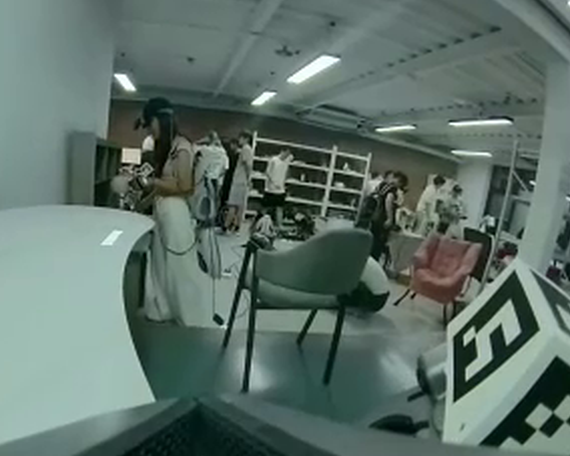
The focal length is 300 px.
Does the camera see the point at [386, 304] from a shorter distance than the point at [127, 71]? Yes or no?
Answer:
Yes.
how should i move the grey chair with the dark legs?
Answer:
lift it by its frame, keeping it level
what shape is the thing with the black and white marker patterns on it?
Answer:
a cube, like a box
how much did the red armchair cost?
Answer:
can't tell from the photo
Could you estimate how far the woman at pixel [167, 183] is from the camera? Round it.
Answer:
1.7 m.
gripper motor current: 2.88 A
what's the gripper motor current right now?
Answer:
2.88 A
How far is the woman at pixel [167, 183] located from the point at [237, 125]? Round it.
Answer:
3.2 m.
